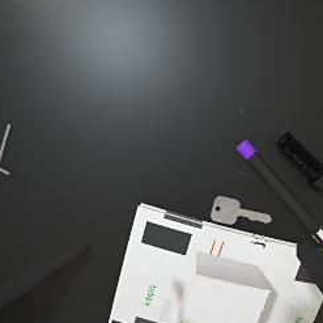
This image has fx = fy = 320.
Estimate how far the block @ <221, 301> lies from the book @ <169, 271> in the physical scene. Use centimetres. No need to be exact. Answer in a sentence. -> From the book @ <169, 271> to the block @ <221, 301> it is 7 cm.
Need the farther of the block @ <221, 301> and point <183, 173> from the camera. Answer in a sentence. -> Depth comparison of the block @ <221, 301> and point <183, 173>: the farther is point <183, 173>.
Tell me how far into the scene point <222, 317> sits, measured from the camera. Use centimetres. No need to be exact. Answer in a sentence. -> The photo places point <222, 317> at a depth of 20 cm.
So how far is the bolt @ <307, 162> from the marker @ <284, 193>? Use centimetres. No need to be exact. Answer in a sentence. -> The estimated distance from the marker @ <284, 193> to the bolt @ <307, 162> is 3 cm.
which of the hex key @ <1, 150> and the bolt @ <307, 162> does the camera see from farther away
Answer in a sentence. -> From the camera's viewpoint, the farther of the hex key @ <1, 150> and the bolt @ <307, 162> is the hex key.
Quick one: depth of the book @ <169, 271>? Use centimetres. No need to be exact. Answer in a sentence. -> As far as I can tell, the book @ <169, 271> is 25 cm from the camera.
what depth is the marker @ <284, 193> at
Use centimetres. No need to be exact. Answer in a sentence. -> The marker @ <284, 193> sits 24 cm from the camera.
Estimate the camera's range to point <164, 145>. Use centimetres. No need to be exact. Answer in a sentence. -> The distance from the camera to point <164, 145> is 26 cm.
